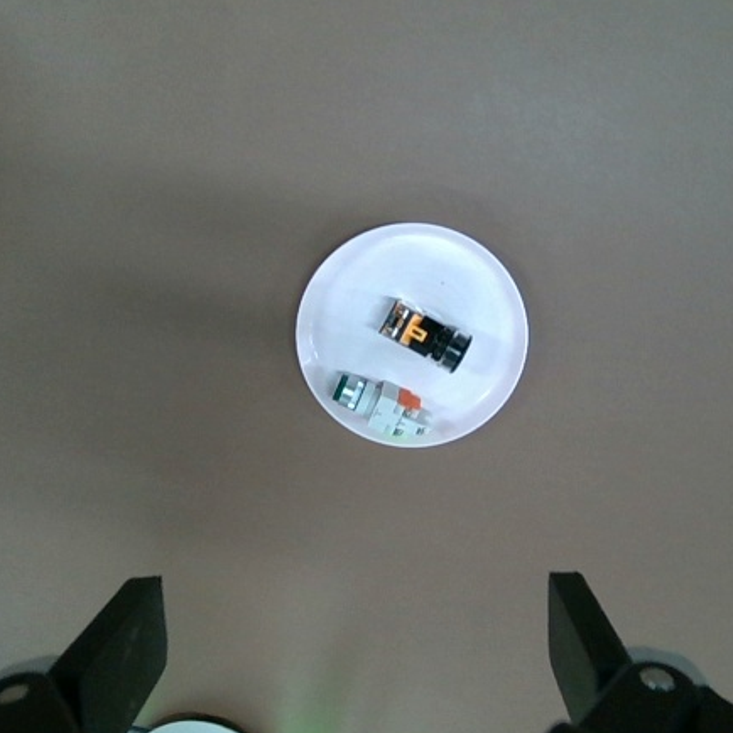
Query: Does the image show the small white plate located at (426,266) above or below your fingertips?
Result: above
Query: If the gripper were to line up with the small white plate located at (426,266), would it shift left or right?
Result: right
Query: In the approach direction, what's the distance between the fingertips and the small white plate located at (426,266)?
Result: 365 millimeters
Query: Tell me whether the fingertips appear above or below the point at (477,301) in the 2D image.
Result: below
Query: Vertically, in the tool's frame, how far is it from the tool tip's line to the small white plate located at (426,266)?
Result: 84 millimeters up
